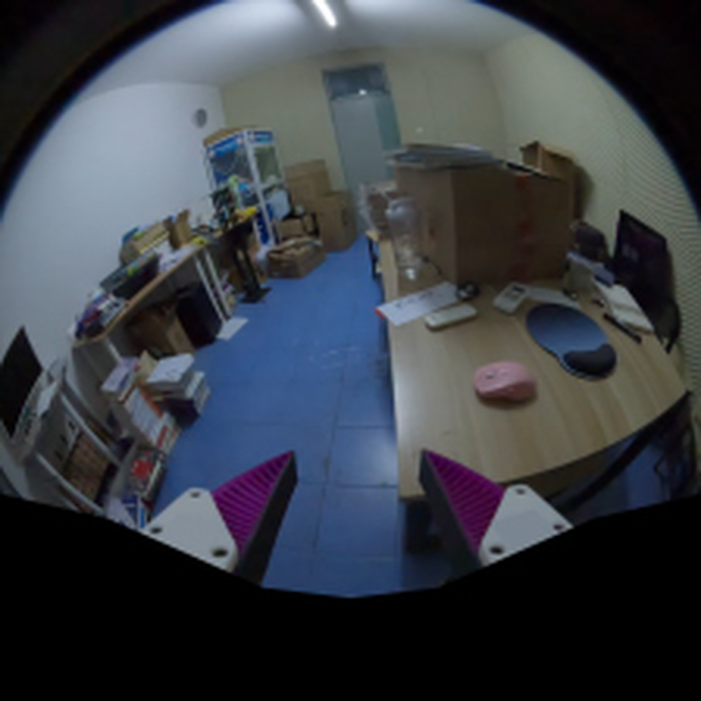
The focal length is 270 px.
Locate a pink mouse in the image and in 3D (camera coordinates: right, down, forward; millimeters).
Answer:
(505, 383), at (232, 50, 364)

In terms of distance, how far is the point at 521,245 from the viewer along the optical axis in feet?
1.880

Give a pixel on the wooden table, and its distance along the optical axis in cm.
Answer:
(470, 408), 38.0 cm

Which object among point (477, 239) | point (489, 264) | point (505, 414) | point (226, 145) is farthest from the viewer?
point (226, 145)

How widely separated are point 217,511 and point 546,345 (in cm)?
56.4

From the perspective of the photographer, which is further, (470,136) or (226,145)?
(470,136)

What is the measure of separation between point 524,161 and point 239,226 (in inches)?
119.80

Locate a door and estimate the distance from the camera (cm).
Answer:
[361,133], 281.5 cm

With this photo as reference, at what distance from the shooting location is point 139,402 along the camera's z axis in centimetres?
110.2

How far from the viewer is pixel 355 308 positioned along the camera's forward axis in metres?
2.074

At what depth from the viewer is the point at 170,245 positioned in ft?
6.198

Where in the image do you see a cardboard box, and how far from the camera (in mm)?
(470, 220), 538 mm

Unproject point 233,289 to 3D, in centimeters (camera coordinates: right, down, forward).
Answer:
(-122.4, -62.7, 261.3)

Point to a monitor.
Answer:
[646,267]

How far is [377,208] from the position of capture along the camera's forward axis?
1.011 meters

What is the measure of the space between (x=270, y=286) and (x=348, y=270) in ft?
2.715

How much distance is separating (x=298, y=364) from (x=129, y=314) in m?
1.440

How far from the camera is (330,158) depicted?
3.072 metres

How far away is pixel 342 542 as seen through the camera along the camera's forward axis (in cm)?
83.7

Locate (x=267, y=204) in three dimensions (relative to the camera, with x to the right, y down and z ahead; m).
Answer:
(-1.021, -1.770, 2.904)

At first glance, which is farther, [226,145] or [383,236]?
[226,145]

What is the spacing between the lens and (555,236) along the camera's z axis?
0.550 m
